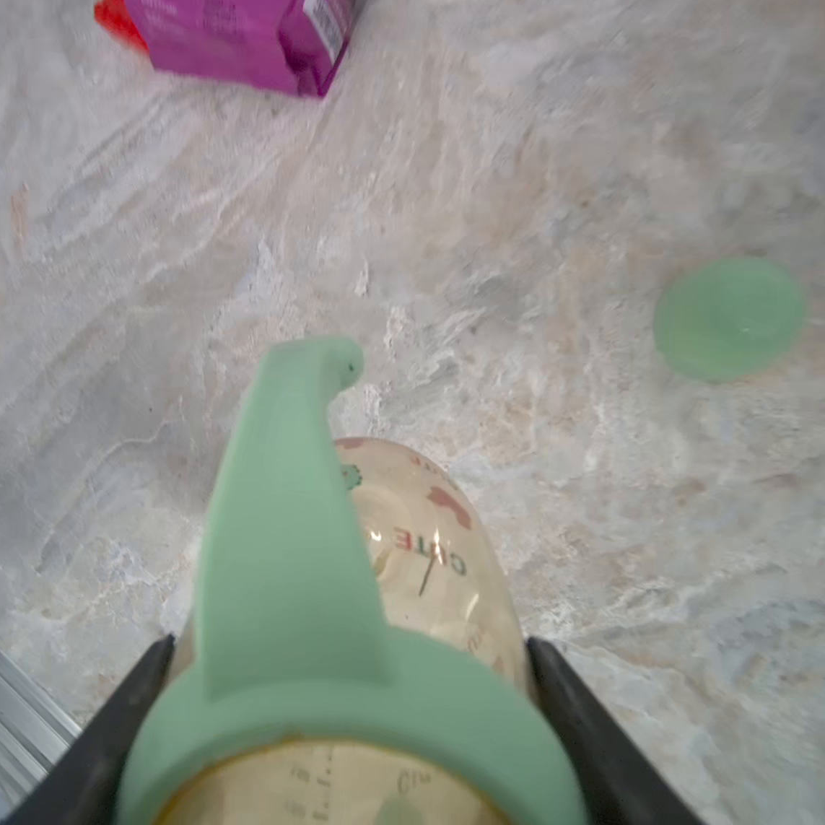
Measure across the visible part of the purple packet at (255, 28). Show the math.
Physical span ≈ 14.7 cm
Opposite edges: (136, 28), (353, 28)
Span in pixels = 353 - 136 = 217 px
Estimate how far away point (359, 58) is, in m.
0.336
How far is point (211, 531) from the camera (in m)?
0.067
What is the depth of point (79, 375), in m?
0.384
